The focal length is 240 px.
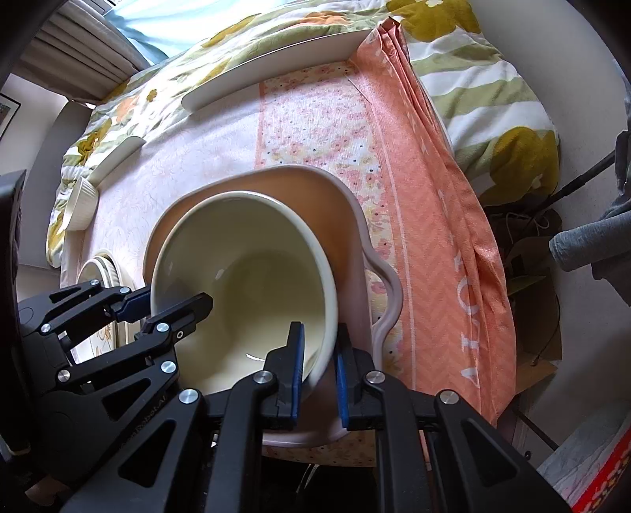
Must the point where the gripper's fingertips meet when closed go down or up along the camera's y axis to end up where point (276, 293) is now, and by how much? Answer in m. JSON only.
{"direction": "up", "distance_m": 0.021}

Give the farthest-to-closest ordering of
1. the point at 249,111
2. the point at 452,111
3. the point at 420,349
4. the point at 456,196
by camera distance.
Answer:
the point at 452,111 → the point at 249,111 → the point at 420,349 → the point at 456,196

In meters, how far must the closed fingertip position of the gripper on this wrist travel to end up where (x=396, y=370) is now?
0.058

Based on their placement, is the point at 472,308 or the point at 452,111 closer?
the point at 472,308

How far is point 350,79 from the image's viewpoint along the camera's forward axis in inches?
7.03

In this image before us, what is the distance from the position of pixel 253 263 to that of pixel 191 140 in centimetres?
20.0

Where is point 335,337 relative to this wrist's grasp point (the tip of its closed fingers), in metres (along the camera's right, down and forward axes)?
(0.006, -0.010, -0.040)

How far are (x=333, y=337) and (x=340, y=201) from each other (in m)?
0.062

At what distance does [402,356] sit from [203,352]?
12.4 cm

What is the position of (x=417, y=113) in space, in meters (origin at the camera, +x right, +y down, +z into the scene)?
(0.066, -0.101, 0.124)

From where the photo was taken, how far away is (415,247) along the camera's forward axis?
5.75 inches

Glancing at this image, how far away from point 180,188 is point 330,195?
194mm

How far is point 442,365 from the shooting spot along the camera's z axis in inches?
5.08

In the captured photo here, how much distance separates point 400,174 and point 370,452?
0.198 meters

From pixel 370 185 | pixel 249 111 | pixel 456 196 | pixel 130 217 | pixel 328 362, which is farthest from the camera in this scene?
pixel 130 217

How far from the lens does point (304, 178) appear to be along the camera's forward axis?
0.116 meters

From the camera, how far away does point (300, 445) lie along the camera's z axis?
9.3 centimetres

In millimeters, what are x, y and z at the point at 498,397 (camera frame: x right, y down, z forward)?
(110, 77, 98)

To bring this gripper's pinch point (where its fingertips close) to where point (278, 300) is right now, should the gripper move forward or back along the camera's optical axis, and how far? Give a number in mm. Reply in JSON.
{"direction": "forward", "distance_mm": 20}

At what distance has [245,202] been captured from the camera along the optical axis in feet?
0.357

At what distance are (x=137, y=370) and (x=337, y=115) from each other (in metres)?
0.225

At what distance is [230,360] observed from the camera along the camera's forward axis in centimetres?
14.2

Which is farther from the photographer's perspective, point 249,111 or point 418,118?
point 249,111

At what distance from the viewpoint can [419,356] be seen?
135mm

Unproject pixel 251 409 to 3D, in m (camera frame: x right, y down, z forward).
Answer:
(-0.019, 0.042, 0.061)

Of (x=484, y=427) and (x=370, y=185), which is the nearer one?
(x=484, y=427)

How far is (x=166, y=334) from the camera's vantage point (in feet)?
0.321
